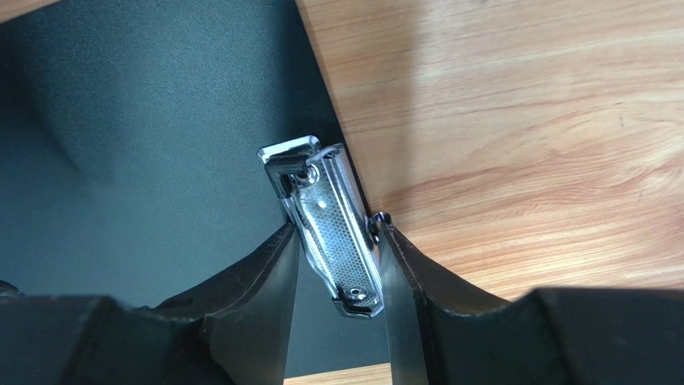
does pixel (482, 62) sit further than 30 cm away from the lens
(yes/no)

No

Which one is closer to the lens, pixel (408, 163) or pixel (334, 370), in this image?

Pixel (408, 163)

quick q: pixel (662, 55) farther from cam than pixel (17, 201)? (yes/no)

No

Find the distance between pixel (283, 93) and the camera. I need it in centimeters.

Roughly 11.7 cm

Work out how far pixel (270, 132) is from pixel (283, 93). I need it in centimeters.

Roughly 1.5 cm

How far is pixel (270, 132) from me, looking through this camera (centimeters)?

Roughly 12.5 cm

